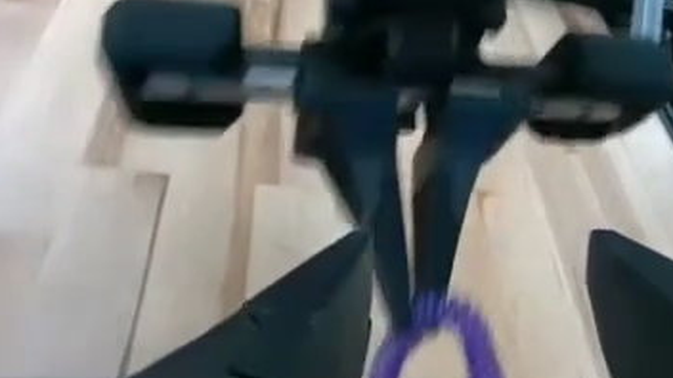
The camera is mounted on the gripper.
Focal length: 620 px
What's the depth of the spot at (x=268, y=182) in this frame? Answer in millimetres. 349 mm
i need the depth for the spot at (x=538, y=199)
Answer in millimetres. 382 mm
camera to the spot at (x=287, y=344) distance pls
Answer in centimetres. 6.8 cm
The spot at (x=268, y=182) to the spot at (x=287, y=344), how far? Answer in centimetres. 28.4 cm
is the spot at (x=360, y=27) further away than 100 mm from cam Yes
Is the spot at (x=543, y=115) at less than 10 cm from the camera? No
